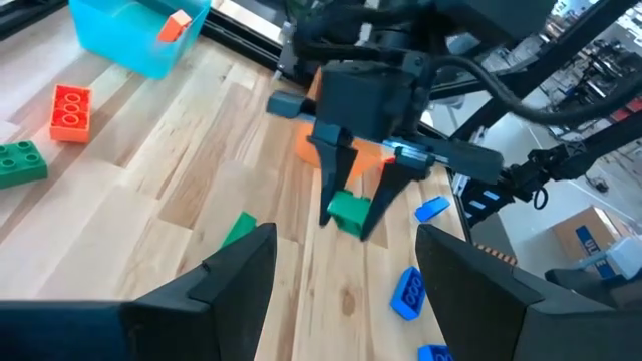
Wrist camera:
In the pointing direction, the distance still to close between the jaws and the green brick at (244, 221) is 22 centimetres.
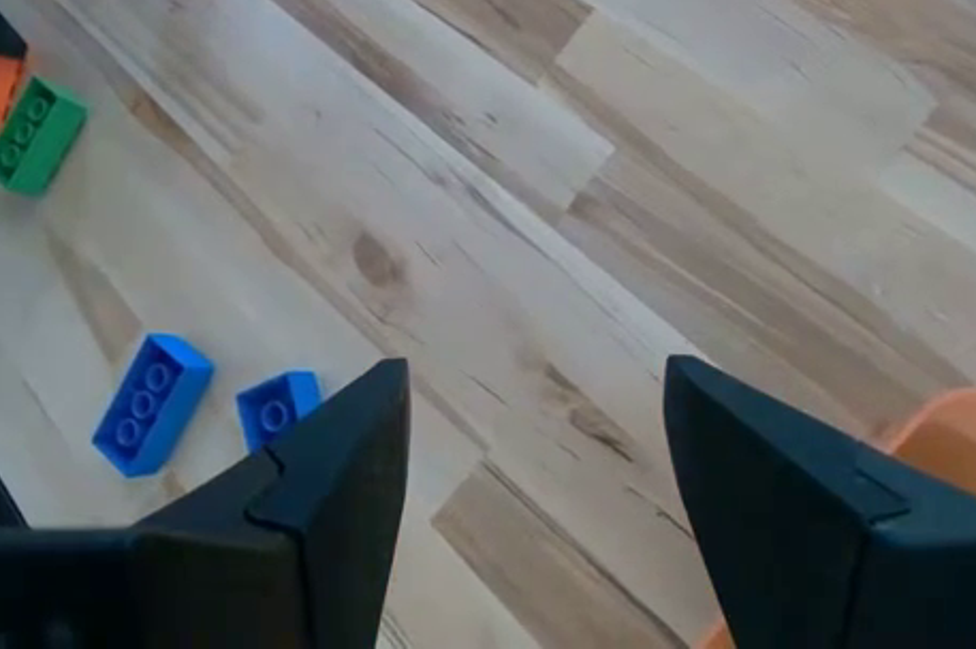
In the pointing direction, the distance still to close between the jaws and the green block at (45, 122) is 31 centimetres.
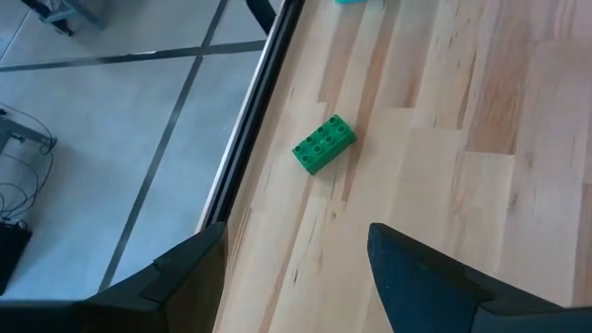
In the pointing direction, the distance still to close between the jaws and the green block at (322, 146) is 25 centimetres.
